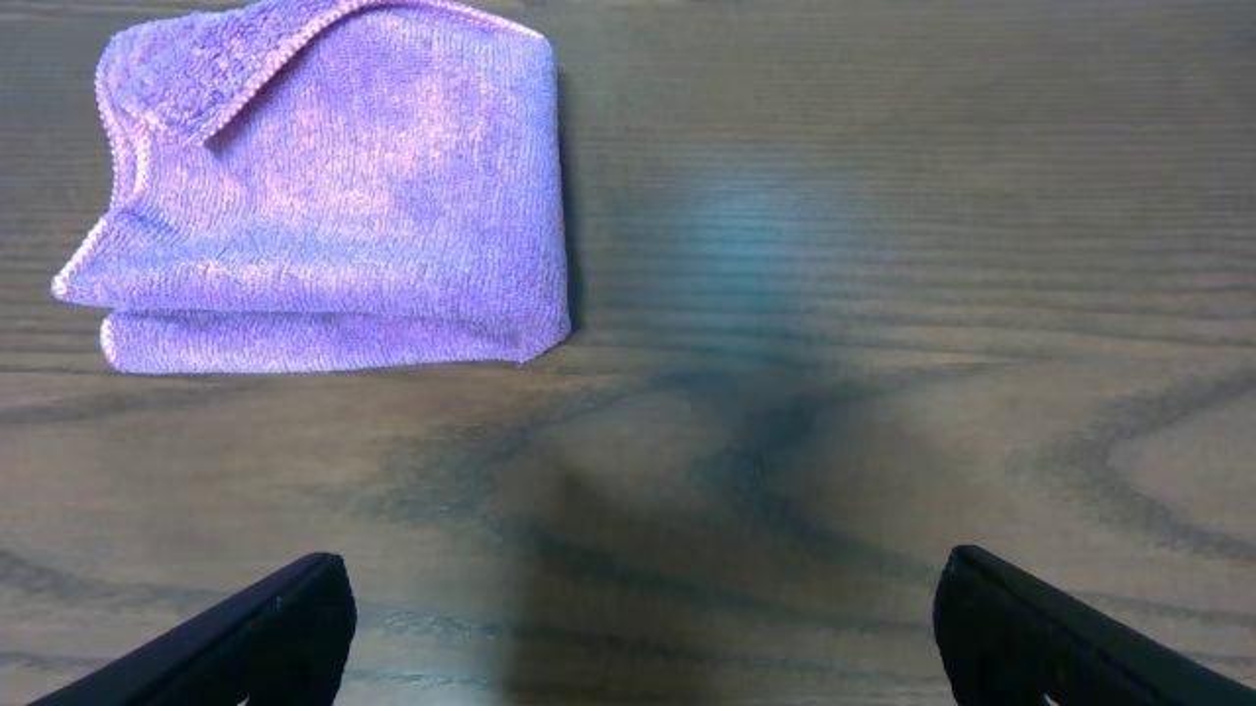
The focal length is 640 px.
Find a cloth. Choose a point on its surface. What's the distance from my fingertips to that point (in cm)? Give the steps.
Where the fingertips would meet: pixel (627, 580), depth ≈ 9.5 cm
Cloth: pixel (324, 236), depth ≈ 20.2 cm
Forward = object depth - fingertip depth = 20.2 - 9.5 = 10.7 cm
Right of the fingertips ≈ -9.8 cm
Down from the fingertips ≈ -7.1 cm
Straight-line distance = sqrt(forward^2 + right^2 + down^2) = sqrt(10.7^2 + (-9.8)^2 + (-7.1)^2) = 16.2 cm
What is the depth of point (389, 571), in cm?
19.0
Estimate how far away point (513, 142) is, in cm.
21.0
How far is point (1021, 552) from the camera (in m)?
0.189
